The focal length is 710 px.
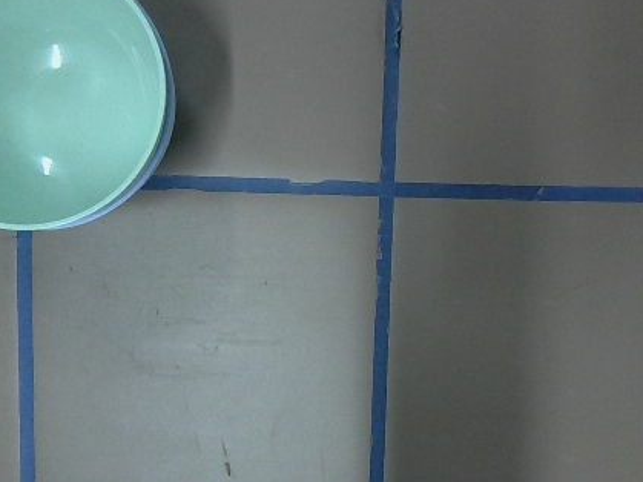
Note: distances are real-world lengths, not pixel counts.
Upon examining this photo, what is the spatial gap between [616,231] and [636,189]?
3.0 cm

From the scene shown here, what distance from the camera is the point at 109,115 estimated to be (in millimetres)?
463

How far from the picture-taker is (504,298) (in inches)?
18.61

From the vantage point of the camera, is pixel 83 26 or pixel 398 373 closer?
pixel 83 26

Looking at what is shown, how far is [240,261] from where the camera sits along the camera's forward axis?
480 mm

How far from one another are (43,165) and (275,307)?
0.571 feet

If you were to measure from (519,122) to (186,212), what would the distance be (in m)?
0.227

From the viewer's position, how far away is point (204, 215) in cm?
47.9

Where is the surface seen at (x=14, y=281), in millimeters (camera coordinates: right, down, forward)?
(-206, 28, 488)

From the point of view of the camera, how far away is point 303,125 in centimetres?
47.2

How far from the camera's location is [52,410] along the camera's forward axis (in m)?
0.492

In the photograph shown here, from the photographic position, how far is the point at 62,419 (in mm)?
492

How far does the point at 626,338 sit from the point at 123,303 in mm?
341

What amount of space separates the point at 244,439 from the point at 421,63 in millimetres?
279

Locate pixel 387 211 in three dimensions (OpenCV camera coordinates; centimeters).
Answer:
(4.4, -2.0, 47.3)

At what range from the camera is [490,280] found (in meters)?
0.472

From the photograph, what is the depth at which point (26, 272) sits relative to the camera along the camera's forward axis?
487 millimetres

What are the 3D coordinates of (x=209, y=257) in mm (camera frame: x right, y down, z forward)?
(-75, 11, 480)

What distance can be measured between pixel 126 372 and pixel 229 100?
0.641 ft
